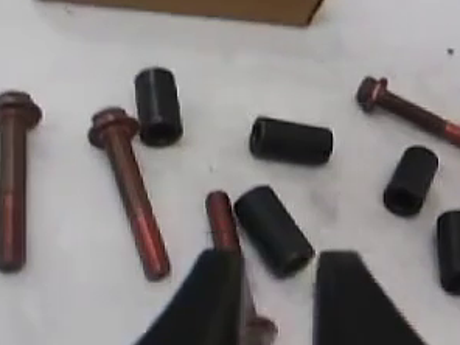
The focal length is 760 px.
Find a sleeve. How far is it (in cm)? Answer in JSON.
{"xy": [274, 229], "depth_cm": 28.5}
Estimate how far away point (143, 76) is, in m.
0.322
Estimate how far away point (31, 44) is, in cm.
33.3
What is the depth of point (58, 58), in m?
0.332
